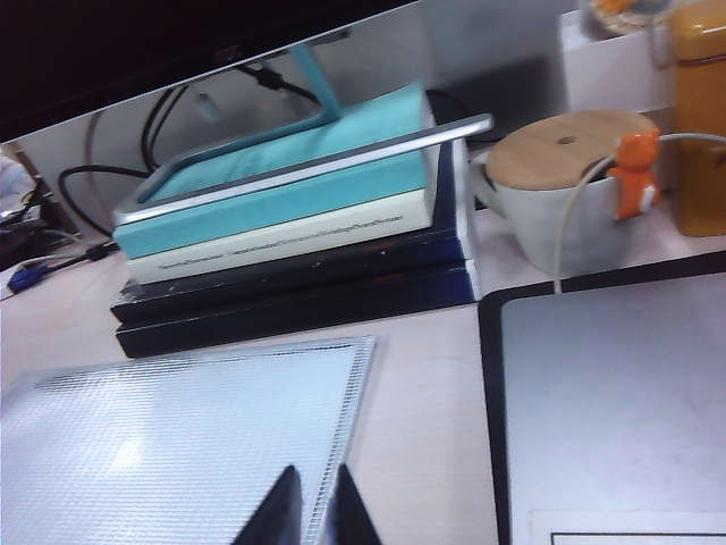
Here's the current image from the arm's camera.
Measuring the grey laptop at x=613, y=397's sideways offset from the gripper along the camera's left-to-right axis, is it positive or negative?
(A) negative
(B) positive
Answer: (B)
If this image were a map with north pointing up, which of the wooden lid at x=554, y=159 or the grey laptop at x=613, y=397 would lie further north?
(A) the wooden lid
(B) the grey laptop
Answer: (A)
